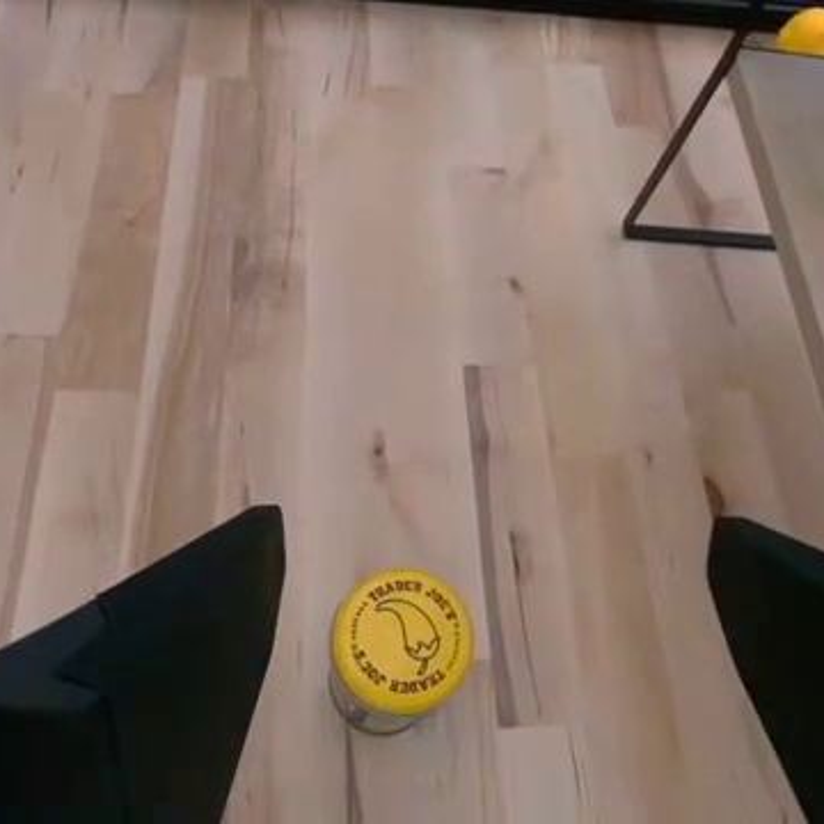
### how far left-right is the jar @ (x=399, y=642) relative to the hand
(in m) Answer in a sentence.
The TCP must translate sideways to align with the jar @ (x=399, y=642), by 0.022m left.

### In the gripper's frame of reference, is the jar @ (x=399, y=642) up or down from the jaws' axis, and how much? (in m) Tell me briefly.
Go 0.102m down.

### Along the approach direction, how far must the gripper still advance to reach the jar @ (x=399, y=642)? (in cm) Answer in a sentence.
For the fingertips to be even with the jar @ (x=399, y=642), the arm must advance 11.1cm.

